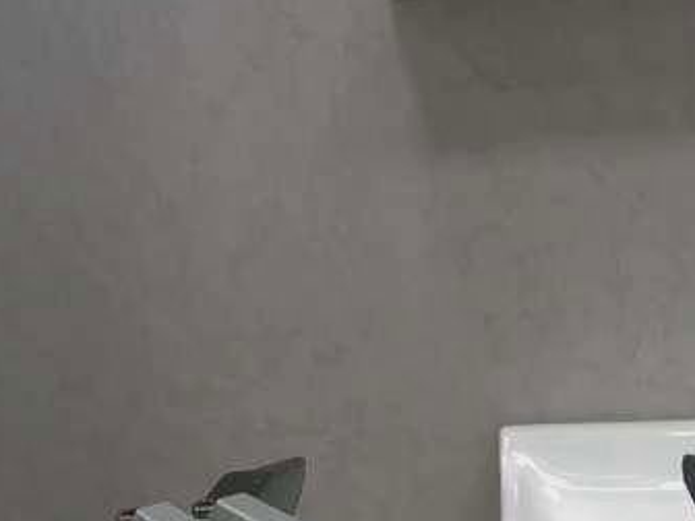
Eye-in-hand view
The image puts the point at (x=656, y=63) at a depth of 24.9 inches.
The image puts the point at (x=152, y=449) at a depth of 30.2 inches.
The image puts the point at (x=588, y=397) at a depth of 26.9 inches.
The image puts the point at (x=274, y=383) at a depth of 29.0 inches.
The image puts the point at (x=534, y=484) at a depth of 25.4 inches.
The image puts the point at (x=127, y=166) at a depth of 28.8 inches.
The z-distance from the camera to the point at (x=425, y=495) is 28.5 inches.
The estimated distance from the point at (x=152, y=449) to the point at (x=127, y=166) is 10.1 inches.
